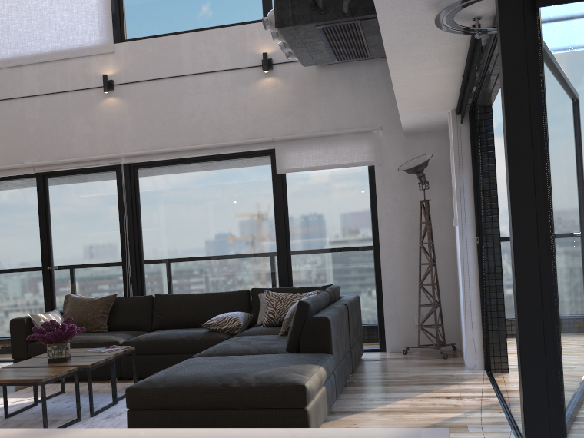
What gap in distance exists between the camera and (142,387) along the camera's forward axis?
358 centimetres

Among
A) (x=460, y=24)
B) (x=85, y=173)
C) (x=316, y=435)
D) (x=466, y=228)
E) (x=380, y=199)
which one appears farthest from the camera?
(x=85, y=173)

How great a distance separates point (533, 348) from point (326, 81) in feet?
14.2

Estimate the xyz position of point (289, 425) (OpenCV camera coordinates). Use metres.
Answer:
(-0.01, 1.04, 3.40)

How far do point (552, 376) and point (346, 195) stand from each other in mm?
4007

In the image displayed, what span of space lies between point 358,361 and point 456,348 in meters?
1.09

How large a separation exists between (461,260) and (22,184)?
4764mm

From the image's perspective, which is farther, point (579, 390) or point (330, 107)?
point (330, 107)

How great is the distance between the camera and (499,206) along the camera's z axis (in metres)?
42.2

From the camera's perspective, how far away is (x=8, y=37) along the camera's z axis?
7381 millimetres

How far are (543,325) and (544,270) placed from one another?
23 cm

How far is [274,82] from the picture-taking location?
6793mm

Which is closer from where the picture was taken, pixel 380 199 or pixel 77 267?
pixel 380 199

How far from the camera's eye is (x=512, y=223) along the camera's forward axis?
288 centimetres

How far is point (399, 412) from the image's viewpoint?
4114 millimetres

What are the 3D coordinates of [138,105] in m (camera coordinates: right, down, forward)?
(-1.59, -1.17, 7.07)

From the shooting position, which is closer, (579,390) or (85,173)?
(579,390)

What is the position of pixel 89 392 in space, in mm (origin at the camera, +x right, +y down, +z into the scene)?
(-1338, 1144, 4395)

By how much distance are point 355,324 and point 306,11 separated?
2.60 metres

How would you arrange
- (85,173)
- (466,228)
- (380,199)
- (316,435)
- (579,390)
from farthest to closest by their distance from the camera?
(85,173) > (380,199) > (466,228) > (579,390) > (316,435)

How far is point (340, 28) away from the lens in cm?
458

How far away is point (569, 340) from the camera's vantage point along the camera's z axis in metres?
2.86

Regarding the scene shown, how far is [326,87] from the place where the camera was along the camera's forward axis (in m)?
6.69
